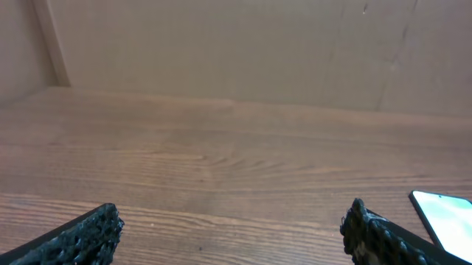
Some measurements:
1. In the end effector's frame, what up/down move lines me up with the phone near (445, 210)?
6.2in down
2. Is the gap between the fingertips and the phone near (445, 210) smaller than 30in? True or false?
true
